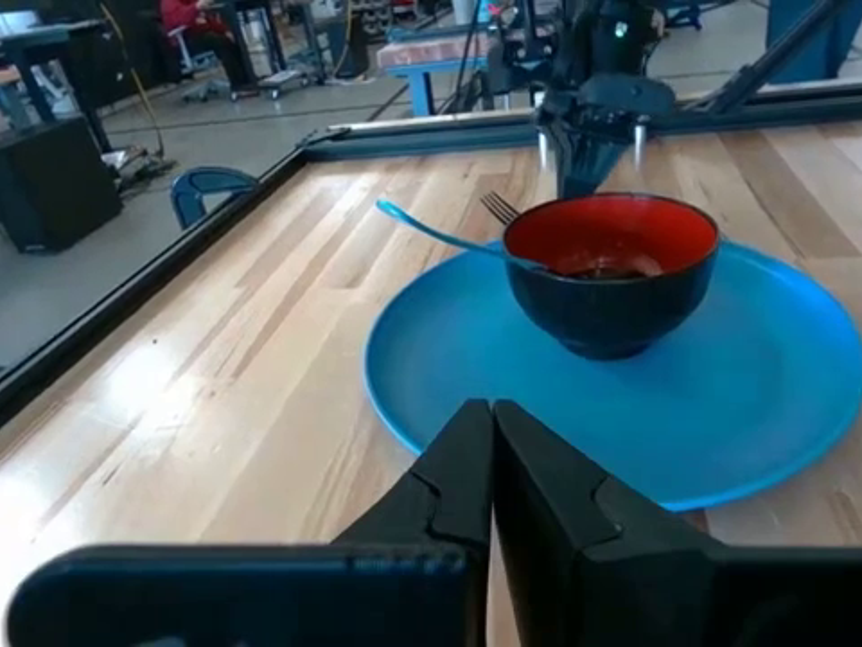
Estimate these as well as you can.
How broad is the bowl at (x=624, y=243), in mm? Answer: About 94 mm, judging by the image.
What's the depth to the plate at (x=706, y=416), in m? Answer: Somewhere near 0.269 m.
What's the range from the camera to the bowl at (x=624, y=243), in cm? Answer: Roughly 34.4 cm from the viewpoint.
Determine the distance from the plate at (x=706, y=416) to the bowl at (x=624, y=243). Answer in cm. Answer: The distance is about 11.9 cm.
